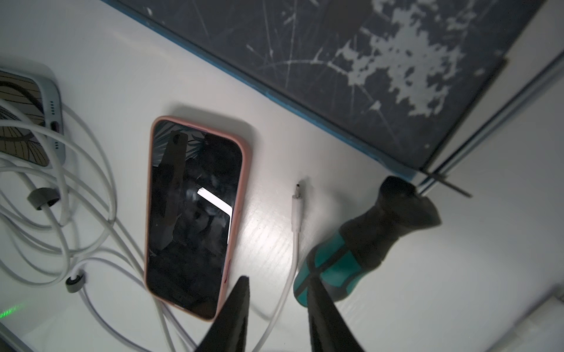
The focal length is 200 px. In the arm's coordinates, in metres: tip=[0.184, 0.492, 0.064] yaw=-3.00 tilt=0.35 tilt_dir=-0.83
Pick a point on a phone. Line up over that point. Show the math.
Phone: at (200, 158)
Where the gripper would land: (291, 239)
Offset right in the picture ≈ -0.062 m
Offset up in the picture ≈ 0.052 m
Picture right, in the arm's axes = (cos(yaw), sin(yaw)) = (cos(-3.00), sin(-3.00)) = (-0.990, -0.141)
Picture up, in the arm's axes = (-sin(yaw), cos(yaw)) = (0.141, -0.990)
Move = offset right · picture right + offset up · picture up = -0.062 · (-0.990, -0.141) + 0.052 · (0.141, -0.990) = (0.069, -0.043) m
Target = tip + move = (0.184, 0.492) + (0.069, -0.043) = (0.253, 0.449) m
Length of the move = √(0.069² + (-0.043)²) = 0.081 m
Lined up already (within 0.02 m)? 0.081 ≥ 0.02, so no
